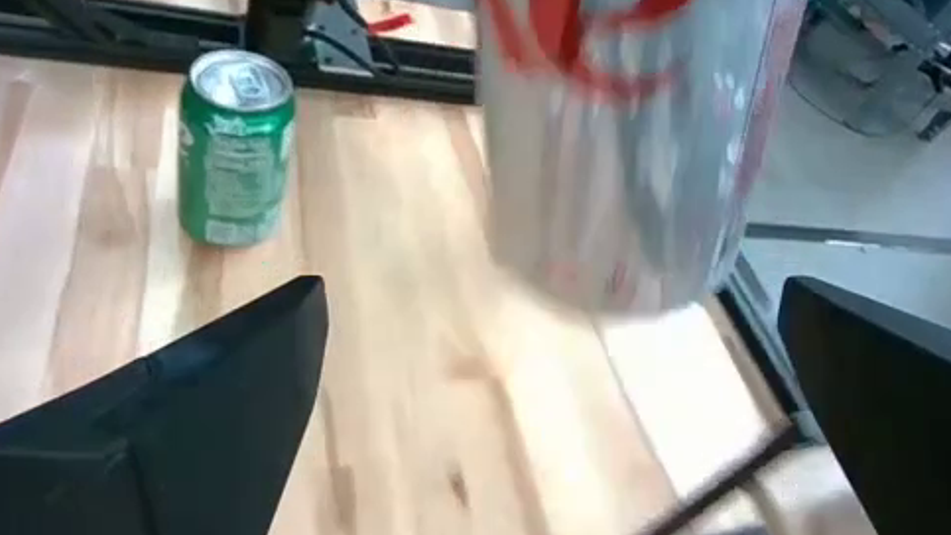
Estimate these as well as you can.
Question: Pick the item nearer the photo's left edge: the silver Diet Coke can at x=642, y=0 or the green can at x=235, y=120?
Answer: the green can

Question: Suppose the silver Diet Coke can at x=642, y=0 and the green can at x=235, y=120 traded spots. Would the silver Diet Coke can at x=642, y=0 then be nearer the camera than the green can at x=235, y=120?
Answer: no

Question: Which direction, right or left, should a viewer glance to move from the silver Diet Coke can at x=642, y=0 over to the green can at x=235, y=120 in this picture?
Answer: left

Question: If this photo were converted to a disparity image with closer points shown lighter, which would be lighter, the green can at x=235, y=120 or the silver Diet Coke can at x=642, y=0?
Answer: the silver Diet Coke can

